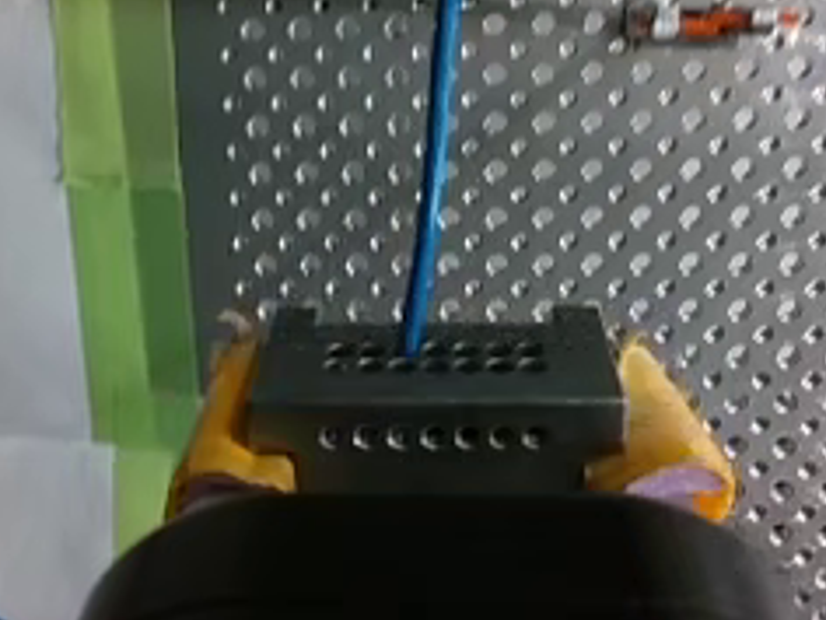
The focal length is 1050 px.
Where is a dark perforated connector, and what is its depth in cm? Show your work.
Position in the image: (435, 369)
Opposite edges: (250, 399), (621, 399)
Apparent size = 621 - 250 = 371 px
True size ≈ 4.2 cm
Distance = focal length · true size / apparent size = 1050 · 4.2 / 371 = 11.9 cm
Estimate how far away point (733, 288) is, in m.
0.44
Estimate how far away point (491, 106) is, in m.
0.43
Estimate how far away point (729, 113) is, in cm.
42.4
